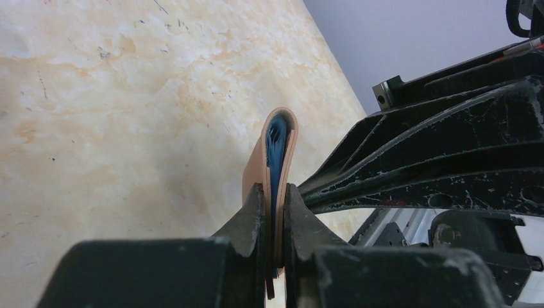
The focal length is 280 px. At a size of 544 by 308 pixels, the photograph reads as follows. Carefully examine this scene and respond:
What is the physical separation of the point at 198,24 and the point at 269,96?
4.65 inches

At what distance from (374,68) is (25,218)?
0.609 metres

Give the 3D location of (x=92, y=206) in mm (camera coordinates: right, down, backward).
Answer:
(-119, 34, -176)

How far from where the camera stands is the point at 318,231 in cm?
8.4

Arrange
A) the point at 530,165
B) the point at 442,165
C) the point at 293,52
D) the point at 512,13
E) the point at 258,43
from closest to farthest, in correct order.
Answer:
the point at 530,165
the point at 442,165
the point at 512,13
the point at 258,43
the point at 293,52

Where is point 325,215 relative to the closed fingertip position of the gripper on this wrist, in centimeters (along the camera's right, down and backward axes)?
(6.0, 5.6, -18.9)

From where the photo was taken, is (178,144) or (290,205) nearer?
(290,205)

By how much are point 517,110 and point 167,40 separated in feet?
0.930

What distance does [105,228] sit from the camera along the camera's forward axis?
0.176 metres

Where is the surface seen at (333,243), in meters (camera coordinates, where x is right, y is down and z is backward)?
(0.015, 0.024, -0.074)

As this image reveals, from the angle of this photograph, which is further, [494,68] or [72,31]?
[72,31]

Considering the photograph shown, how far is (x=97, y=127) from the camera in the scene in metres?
0.198

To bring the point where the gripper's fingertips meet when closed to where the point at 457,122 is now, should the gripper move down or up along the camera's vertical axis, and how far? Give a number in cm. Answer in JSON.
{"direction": "up", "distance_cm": 3.2}

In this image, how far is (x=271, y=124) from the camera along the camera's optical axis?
12.5 centimetres

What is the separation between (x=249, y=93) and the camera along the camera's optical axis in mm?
333

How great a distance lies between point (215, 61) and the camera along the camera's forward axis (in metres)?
0.315

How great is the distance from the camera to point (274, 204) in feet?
0.375

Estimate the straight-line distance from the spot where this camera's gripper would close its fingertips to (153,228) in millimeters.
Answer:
105

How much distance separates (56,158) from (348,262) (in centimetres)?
20.3

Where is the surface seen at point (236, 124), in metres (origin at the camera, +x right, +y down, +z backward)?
(-0.043, -0.031, -0.296)

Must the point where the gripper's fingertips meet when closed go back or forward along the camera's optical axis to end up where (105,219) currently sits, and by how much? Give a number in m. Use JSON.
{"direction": "forward", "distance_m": 0.029}

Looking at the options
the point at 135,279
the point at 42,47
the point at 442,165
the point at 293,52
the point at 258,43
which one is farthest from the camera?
the point at 293,52

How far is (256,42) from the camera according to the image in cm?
39.0

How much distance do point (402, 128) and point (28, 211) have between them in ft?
0.707

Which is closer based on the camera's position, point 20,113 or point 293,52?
point 20,113

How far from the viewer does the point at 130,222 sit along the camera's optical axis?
0.188m

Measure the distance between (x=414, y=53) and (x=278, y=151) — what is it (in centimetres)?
54.4
